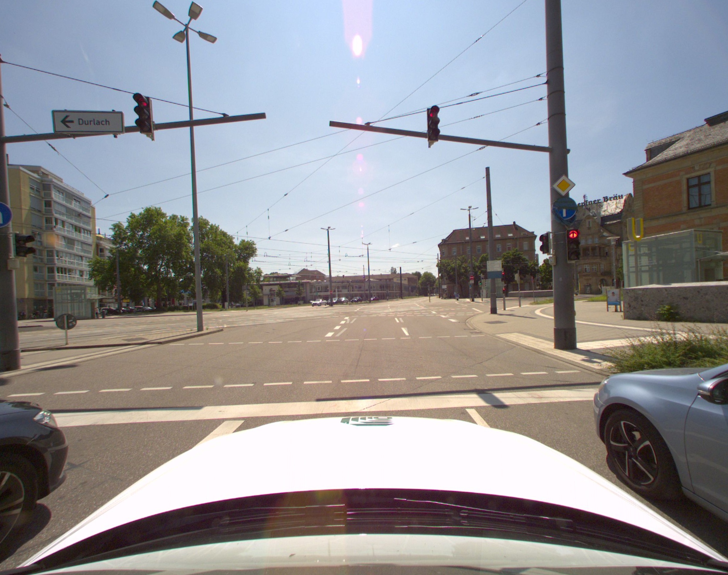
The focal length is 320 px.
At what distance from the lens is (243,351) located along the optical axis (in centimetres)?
927

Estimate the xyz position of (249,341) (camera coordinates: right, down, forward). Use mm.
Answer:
(-4353, 2013, 11865)

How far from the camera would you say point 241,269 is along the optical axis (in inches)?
2894

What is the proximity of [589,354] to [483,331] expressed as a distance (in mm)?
5803

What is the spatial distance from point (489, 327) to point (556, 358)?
733 cm

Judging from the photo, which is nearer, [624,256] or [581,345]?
[581,345]

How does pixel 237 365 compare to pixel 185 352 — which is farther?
pixel 185 352

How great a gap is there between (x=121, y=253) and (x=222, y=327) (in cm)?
5229

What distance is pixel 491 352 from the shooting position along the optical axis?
333 inches

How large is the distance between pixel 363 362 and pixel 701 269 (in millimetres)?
21054

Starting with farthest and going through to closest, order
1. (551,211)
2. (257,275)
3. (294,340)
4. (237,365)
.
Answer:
(257,275) > (294,340) > (551,211) > (237,365)

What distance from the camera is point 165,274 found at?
64.8 metres

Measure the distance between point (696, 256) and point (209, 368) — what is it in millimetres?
24095

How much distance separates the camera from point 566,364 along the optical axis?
678 centimetres

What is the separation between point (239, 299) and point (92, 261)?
30.2 metres

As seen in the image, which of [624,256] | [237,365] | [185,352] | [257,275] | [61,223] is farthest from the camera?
[257,275]

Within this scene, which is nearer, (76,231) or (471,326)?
(471,326)

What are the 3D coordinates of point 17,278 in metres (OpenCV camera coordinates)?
(-51.75, -1.29, 46.89)

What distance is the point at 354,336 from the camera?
1269 cm

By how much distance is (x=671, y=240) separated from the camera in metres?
18.2

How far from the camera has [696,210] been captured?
2383cm

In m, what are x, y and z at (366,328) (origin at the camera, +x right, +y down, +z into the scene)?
(0.12, 2.05, 15.96)

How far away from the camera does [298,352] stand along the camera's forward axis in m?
9.02
